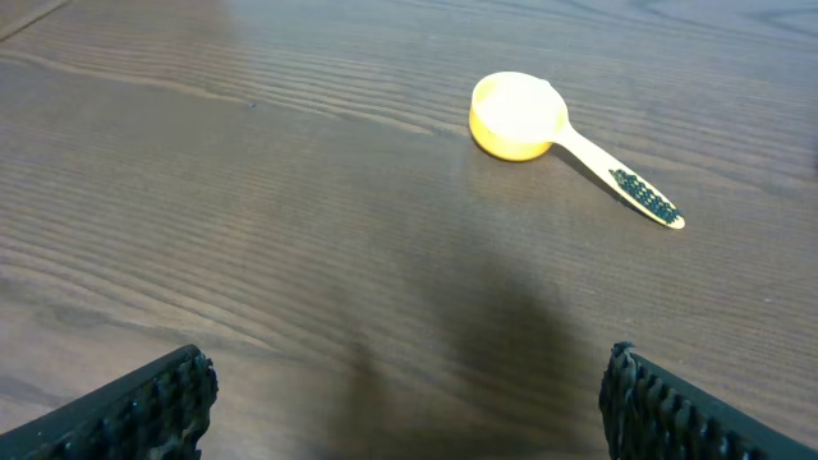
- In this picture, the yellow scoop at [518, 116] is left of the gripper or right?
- From what I can see, right.
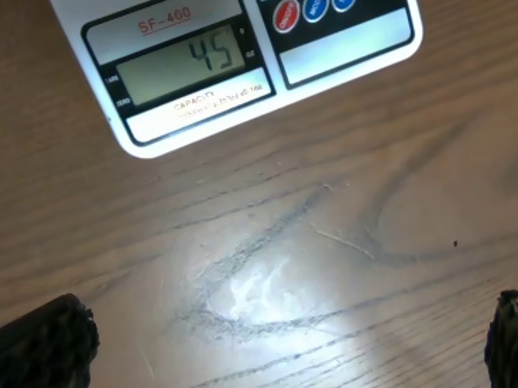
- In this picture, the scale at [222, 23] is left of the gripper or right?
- From what I can see, left.
